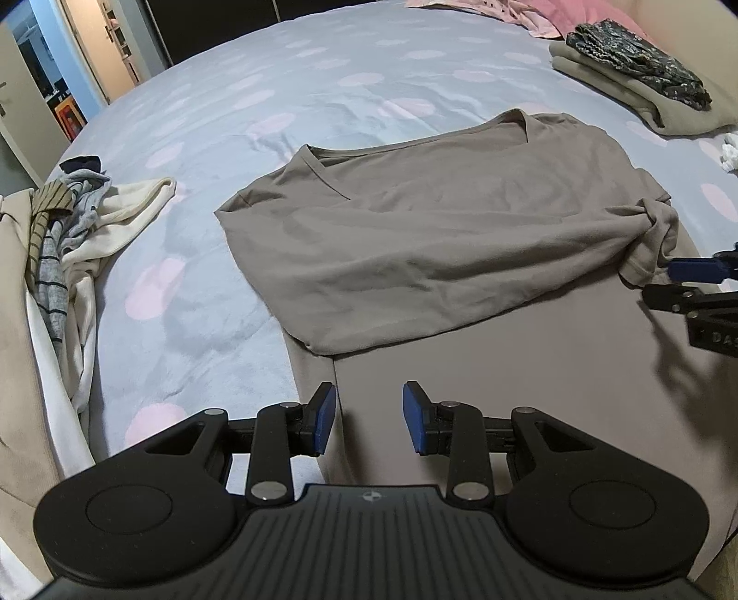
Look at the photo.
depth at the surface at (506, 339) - 20 centimeters
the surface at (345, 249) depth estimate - 23 centimeters
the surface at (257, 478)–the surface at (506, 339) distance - 18 centimeters
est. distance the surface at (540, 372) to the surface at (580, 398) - 3 centimeters
